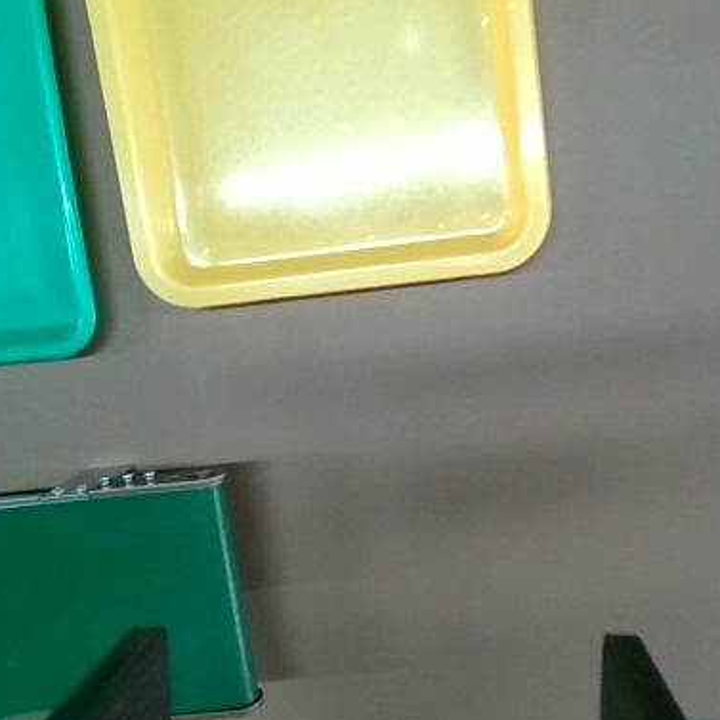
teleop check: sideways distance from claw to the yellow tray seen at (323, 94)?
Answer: 61 millimeters left
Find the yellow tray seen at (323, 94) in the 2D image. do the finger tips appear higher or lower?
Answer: Lower
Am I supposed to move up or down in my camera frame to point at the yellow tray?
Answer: Up
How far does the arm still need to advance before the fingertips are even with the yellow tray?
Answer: 336 millimeters
